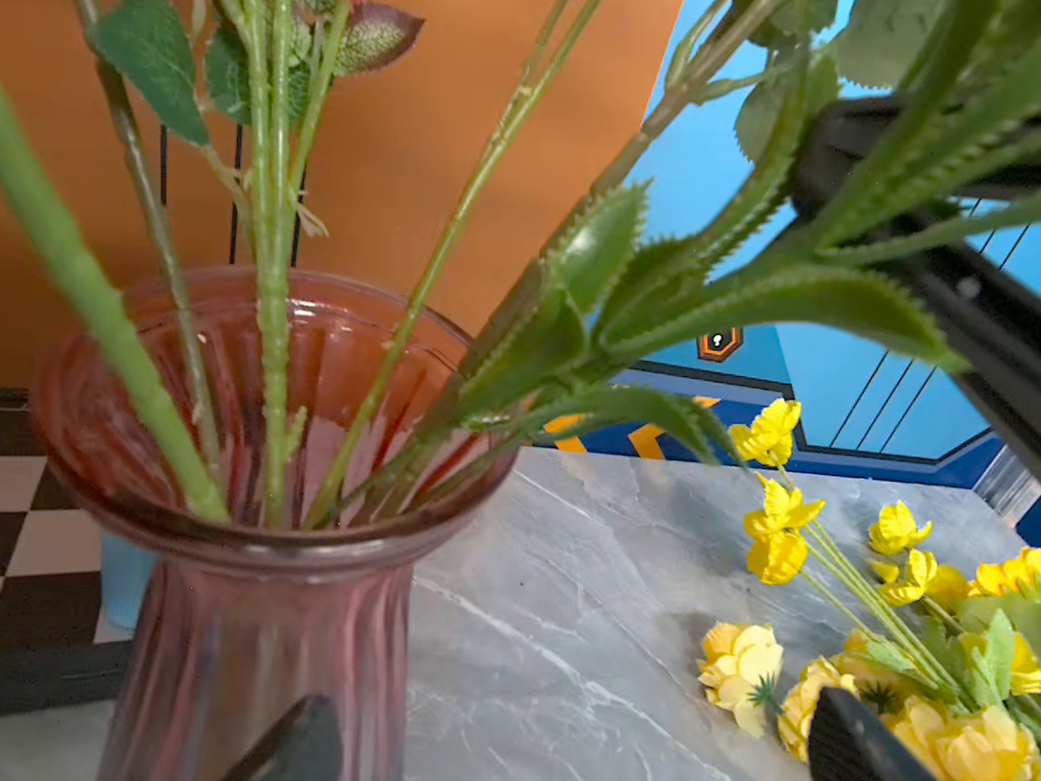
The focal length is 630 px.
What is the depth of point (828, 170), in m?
0.098
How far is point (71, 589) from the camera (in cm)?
26.6
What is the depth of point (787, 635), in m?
0.438
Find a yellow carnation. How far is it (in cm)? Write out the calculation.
Location: (744, 657)
Opposite edges: (701, 666), (772, 684)
Apparent size = sqrt((772 - 701)**2 + (684 - 666)**2) = 73 px
True size ~ 4.2 cm
Distance from the camera = focal length * true size / apparent size = 630 * 4.2 / 73 = 36.2 cm
